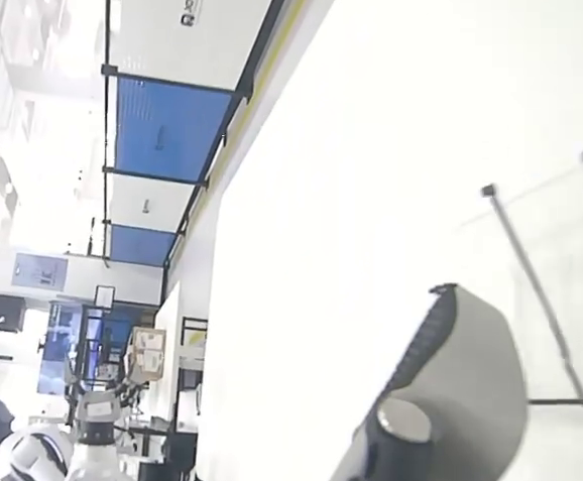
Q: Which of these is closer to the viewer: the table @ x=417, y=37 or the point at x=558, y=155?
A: The point at x=558, y=155.
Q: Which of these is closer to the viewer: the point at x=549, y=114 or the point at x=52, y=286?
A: The point at x=549, y=114.
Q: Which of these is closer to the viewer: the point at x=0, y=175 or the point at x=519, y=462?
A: The point at x=519, y=462.
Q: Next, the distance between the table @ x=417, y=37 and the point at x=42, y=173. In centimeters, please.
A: Roughly 720 centimeters.
